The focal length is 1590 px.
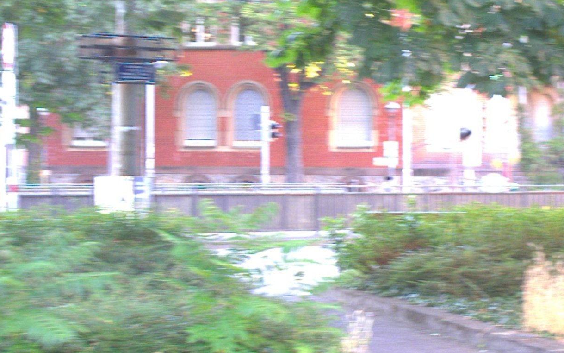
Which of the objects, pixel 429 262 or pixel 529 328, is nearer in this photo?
pixel 529 328

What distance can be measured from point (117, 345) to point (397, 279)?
6.70m

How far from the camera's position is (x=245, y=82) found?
6366 cm

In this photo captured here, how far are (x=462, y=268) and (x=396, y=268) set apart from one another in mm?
1297

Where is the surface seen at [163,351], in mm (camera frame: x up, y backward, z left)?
(-972, -8856, 660)

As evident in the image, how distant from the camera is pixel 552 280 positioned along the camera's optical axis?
12.4 meters

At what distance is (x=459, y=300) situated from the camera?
46.3 feet

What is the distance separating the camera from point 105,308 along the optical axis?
10.2 meters

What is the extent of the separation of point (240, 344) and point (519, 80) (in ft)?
10.1

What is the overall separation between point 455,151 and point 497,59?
51.6m

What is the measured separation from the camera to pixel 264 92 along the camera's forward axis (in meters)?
63.7

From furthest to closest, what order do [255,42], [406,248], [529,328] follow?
1. [255,42]
2. [406,248]
3. [529,328]

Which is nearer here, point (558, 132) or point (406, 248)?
point (406, 248)

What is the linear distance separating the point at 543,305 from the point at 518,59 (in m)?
2.37

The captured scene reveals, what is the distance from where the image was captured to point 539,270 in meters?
14.8

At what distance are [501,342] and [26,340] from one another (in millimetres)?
4761

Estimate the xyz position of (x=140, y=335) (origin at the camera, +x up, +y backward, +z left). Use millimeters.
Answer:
(-885, -8927, 795)

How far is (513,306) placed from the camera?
44.9 ft

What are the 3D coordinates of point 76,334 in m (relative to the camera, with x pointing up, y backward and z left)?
(-0.81, -8.18, 1.06)

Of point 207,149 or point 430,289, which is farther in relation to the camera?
point 207,149

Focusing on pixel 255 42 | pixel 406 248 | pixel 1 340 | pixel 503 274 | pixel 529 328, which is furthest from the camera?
pixel 255 42

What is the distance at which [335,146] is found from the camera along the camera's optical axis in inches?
2454

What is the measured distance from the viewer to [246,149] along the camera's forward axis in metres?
63.6
